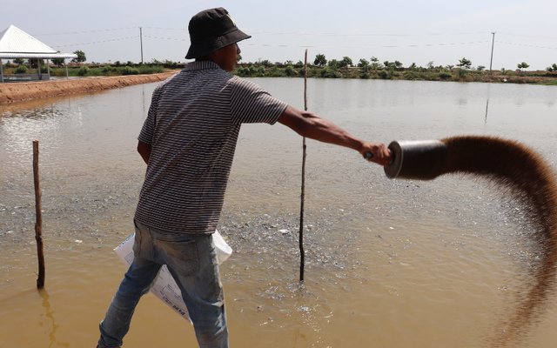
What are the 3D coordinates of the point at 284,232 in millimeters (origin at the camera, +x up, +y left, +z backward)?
(-757, -73, -5996)

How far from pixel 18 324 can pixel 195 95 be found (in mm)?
2876

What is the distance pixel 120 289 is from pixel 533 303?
2.98 meters

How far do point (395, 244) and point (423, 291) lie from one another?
1.20 metres

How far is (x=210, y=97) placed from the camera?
2.00 metres

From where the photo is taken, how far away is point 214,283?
88.0 inches

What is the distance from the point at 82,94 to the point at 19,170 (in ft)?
74.7

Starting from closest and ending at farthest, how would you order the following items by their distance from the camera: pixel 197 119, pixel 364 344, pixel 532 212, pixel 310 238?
pixel 197 119 → pixel 532 212 → pixel 364 344 → pixel 310 238

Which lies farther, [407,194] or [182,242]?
[407,194]

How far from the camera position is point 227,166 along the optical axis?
85.0 inches

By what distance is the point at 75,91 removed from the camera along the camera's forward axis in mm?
30422

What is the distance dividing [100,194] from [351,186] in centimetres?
430

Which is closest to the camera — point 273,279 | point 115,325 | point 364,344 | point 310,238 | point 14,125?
point 115,325

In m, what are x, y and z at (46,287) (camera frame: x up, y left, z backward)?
(-1.06, 2.16, -4.33)

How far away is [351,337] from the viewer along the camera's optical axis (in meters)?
3.75

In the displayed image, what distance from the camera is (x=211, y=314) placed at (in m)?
2.24

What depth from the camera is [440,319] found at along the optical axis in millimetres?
4074

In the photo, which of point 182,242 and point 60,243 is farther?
point 60,243

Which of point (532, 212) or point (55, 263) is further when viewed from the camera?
point (55, 263)

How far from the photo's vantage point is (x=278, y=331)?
149 inches

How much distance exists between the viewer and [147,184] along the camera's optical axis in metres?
2.19

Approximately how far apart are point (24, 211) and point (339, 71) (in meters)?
65.3

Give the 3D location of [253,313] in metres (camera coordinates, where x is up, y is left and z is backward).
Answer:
(-1.22, 0.22, -4.05)
